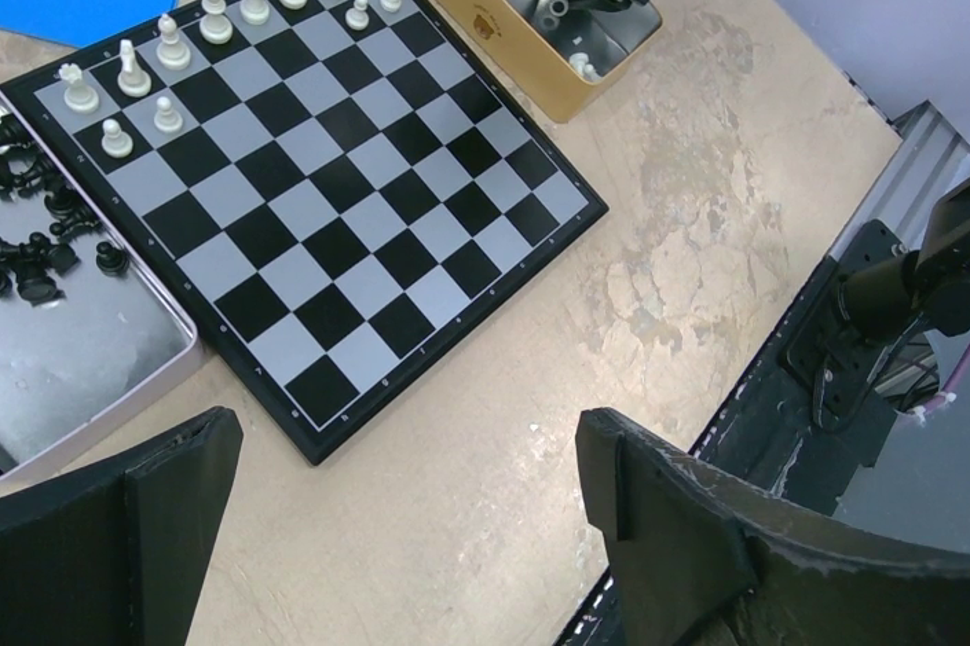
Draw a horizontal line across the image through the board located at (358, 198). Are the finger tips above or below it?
below
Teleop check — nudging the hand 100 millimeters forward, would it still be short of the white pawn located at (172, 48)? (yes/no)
yes
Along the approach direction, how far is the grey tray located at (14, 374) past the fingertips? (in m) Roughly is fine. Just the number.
0.11
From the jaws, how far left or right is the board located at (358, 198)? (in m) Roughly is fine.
left 0.05
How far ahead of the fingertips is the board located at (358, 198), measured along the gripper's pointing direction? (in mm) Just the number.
234
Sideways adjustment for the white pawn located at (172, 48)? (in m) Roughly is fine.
left 0.16
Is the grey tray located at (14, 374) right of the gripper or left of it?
left
